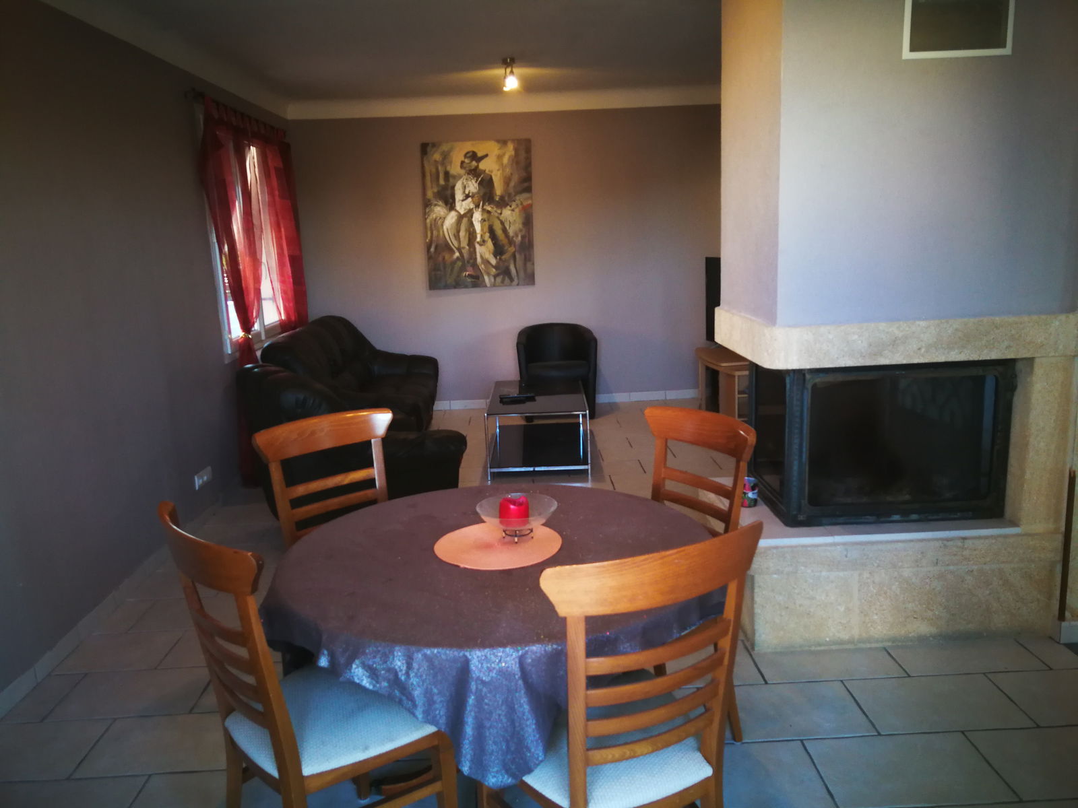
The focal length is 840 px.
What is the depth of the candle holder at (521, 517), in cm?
206.5
